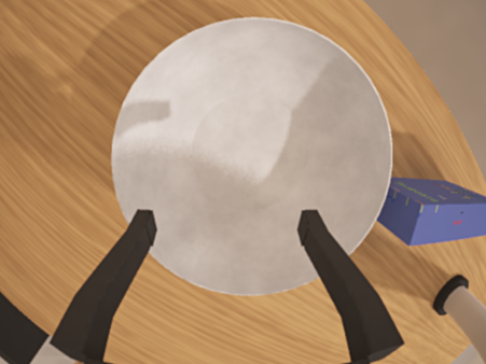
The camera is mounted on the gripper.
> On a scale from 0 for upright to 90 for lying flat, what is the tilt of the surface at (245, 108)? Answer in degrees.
90 degrees
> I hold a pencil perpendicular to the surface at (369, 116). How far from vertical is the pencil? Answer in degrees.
76 degrees
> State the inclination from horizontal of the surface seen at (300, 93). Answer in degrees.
39 degrees
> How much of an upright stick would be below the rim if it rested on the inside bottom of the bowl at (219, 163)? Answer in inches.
3.2 inches
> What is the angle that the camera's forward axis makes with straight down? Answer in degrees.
16 degrees
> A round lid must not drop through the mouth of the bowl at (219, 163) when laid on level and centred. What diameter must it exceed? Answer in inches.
9.1 inches
